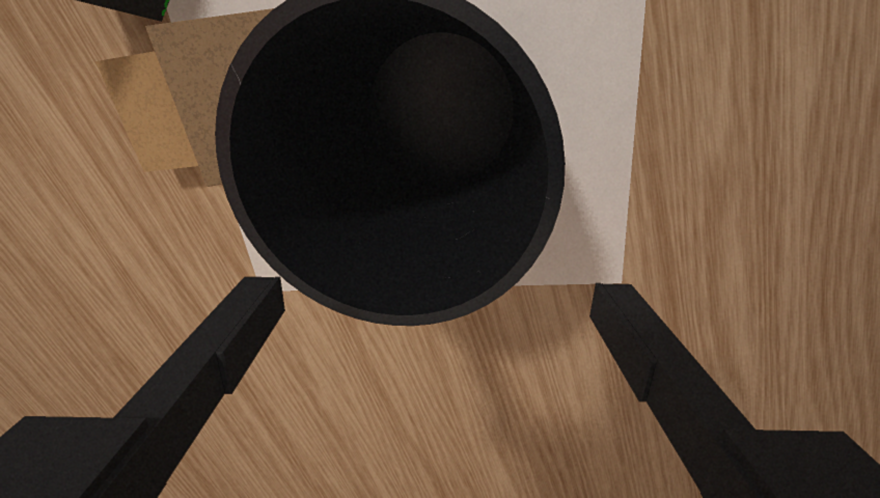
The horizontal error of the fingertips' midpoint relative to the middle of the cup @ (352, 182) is 2.9 centimetres.
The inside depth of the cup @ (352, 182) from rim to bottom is 11.9 centimetres.
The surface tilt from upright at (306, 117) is 2 degrees.
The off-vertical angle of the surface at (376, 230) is 2 degrees.
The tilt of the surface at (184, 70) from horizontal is 18 degrees.
